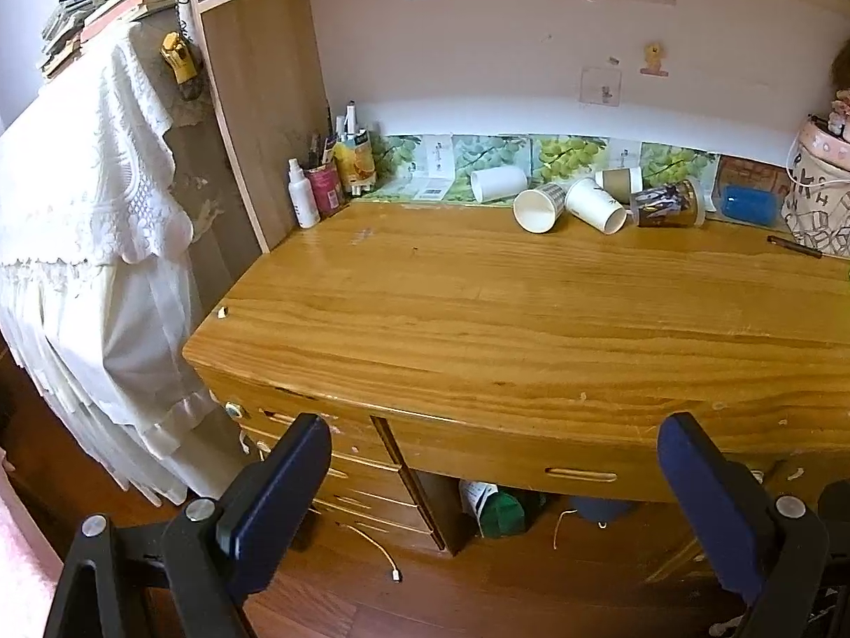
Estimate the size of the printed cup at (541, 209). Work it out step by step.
Real size ≈ 8.3 cm
Edges: (515, 217), (565, 202)
Size in pixels = √((565 - 515)² + (217 - 202)²) = 52 px
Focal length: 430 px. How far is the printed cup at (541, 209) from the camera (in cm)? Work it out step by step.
Distance = focal length × real size / size in pixels = 430 × 8.3 / 52 = 68.6 cm
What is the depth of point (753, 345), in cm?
47.0
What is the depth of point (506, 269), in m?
0.612
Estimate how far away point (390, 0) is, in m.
0.632
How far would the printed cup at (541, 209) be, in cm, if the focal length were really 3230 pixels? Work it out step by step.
Distance = focal length × real size / size in pixels = 3230 × 8.3 / 52 = 515.6 cm
